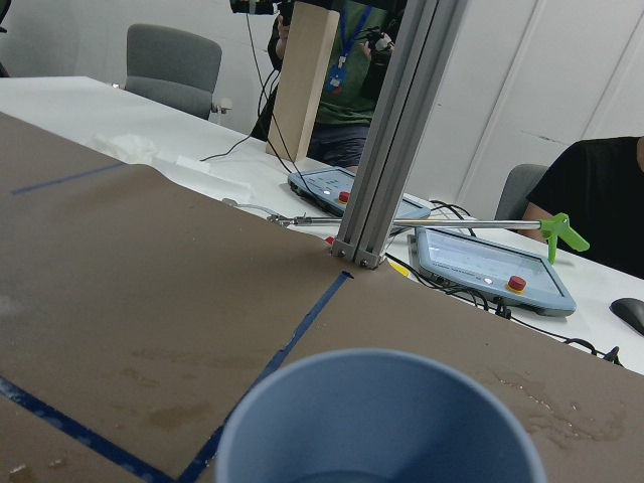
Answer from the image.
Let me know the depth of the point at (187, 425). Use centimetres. Looks like 33.3 cm.
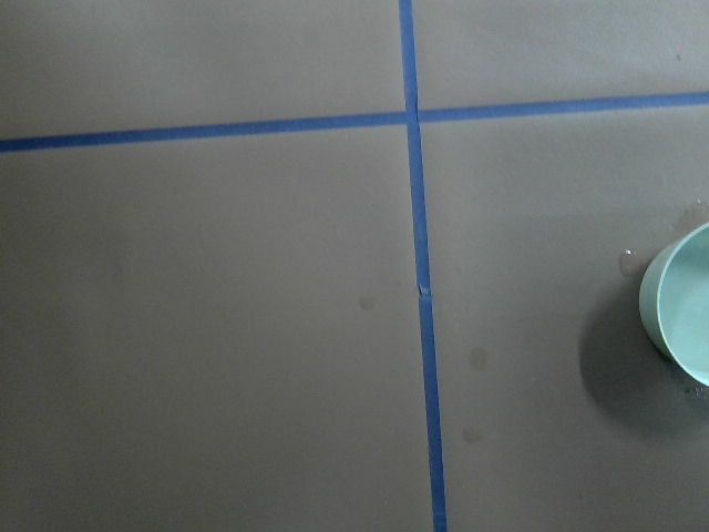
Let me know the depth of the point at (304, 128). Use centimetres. Looks like 38.8 cm.
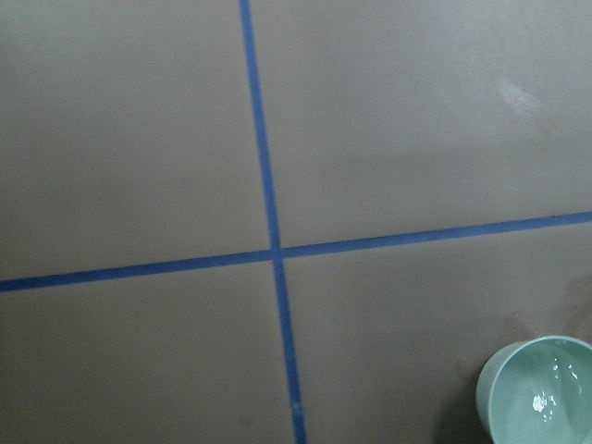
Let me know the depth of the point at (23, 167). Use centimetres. Looks like 37.8 cm.
